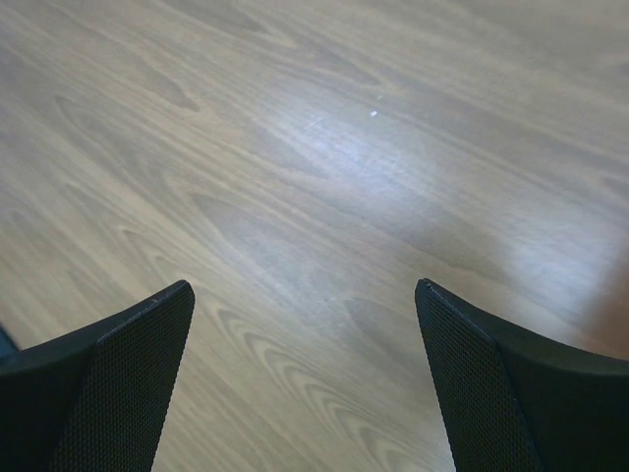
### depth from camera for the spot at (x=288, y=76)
0.292 meters.

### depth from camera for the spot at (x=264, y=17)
0.303 meters.

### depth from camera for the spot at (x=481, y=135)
0.237 meters.

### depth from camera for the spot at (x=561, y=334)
0.216 meters.

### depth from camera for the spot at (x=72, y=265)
0.380 meters.

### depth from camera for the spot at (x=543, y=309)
0.220 meters.

